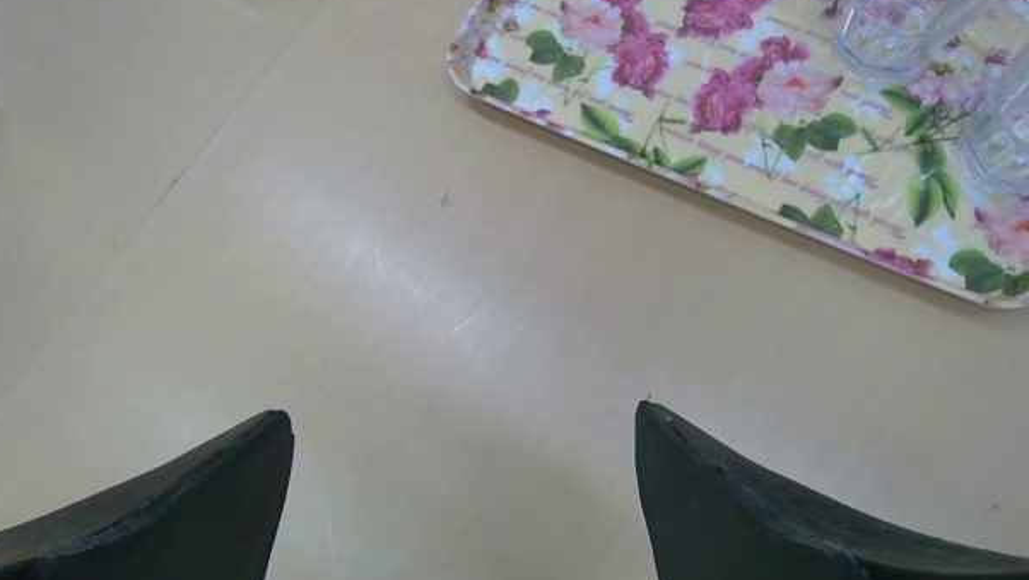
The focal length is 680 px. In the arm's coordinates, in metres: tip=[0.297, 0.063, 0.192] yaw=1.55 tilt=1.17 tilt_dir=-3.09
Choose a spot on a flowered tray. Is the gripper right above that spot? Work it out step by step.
Flowered tray: pixel (605, 35)
Going straight down, the gripper lands at: (533, 481)
Error right in the image ~ 0.045 m
Error up in the image ~ 0.224 m
Image right, in the arm's axes = (cos(yaw), sin(yaw)) = (cos(1.55), sin(1.55)) = (0.021, 1.000)
Image up, in the arm's axes = (-sin(yaw), cos(yaw)) = (-1.000, 0.021)
Move = error right * image right + error up * image up = 0.045 * (0.021, 1.000) + 0.224 * (-1.000, 0.021) = (-0.223, 0.050) m
Goal = tip + move = (0.297, 0.063) + (-0.223, 0.050) = (0.074, 0.113) m
Length of the move = sqrt((-0.223)**2 + 0.050**2) = 0.229 m
Lined up (within 0.02 m)? 0.229 >= 0.02, so no
